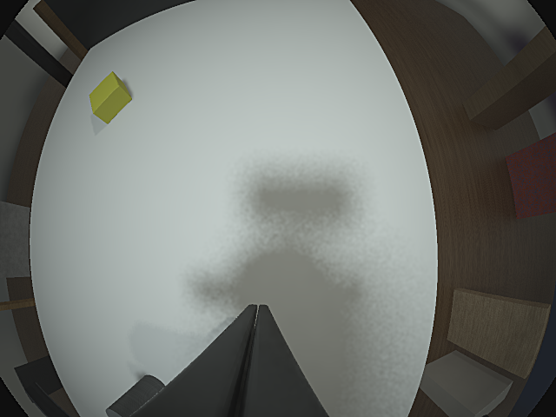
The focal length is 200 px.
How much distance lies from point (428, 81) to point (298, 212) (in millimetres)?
1867

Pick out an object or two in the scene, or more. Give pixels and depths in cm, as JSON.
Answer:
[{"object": "cylinder", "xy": [144, 387], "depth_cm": 10.1}, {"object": "block", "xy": [109, 98], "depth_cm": 14.1}]

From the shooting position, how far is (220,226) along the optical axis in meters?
0.14

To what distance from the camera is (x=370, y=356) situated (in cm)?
12.4

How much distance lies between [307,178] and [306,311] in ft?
0.32

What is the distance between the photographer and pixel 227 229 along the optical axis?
0.469ft

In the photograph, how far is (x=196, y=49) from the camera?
0.577ft

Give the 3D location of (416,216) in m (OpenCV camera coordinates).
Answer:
(0.116, 0.007, 0.141)

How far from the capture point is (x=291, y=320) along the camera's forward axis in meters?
0.13

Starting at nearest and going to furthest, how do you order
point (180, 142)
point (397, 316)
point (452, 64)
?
1. point (397, 316)
2. point (180, 142)
3. point (452, 64)

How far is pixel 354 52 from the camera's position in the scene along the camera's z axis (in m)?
0.17

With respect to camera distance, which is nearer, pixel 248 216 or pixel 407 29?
pixel 248 216

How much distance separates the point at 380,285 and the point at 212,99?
0.21 meters

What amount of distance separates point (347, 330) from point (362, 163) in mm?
132

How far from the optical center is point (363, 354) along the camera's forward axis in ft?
0.41

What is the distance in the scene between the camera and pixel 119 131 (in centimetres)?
16.1

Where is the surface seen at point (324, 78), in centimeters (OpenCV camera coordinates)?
(4.5, -12.5, 16.3)

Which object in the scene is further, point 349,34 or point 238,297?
point 349,34
